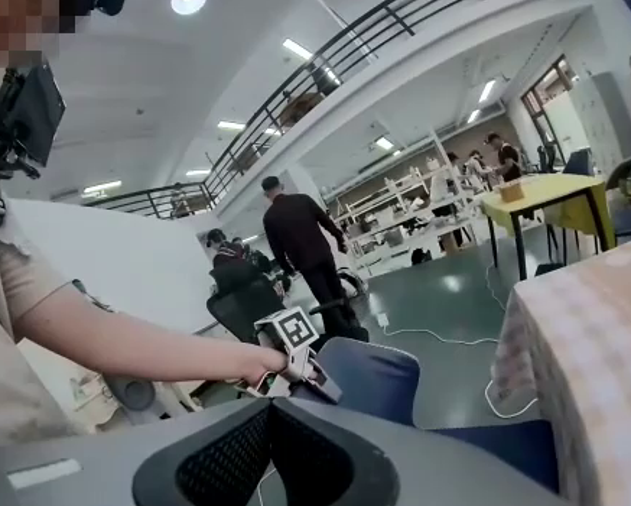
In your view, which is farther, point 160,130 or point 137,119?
point 160,130

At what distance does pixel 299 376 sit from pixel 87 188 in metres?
7.433

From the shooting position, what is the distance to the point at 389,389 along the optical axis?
0.447 meters

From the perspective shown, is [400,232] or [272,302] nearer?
[272,302]

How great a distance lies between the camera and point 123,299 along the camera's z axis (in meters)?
1.680

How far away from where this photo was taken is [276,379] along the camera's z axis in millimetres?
293

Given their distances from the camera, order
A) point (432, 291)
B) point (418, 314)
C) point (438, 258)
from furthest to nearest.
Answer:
point (438, 258) > point (432, 291) > point (418, 314)

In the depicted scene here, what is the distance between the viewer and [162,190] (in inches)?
154.78

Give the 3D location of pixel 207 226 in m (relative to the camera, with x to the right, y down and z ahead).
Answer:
(-2.313, -0.643, 4.391)

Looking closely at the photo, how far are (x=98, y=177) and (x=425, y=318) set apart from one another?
24.931ft

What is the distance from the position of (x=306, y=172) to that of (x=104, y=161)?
17.050 feet

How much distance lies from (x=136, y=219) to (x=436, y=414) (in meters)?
3.381

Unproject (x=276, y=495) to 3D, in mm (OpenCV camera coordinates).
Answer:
(-133, 1222, 698)

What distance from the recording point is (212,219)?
4670mm

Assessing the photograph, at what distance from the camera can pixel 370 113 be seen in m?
3.440

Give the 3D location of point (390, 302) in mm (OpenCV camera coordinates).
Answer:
(902, 567, 2549)

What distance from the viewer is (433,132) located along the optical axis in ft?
8.786

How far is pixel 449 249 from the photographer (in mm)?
3264

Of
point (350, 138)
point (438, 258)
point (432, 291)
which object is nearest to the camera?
point (432, 291)

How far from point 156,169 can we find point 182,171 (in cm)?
80.5

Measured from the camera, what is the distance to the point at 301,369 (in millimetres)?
307

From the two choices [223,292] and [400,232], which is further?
[400,232]

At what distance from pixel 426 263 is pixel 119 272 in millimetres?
4067
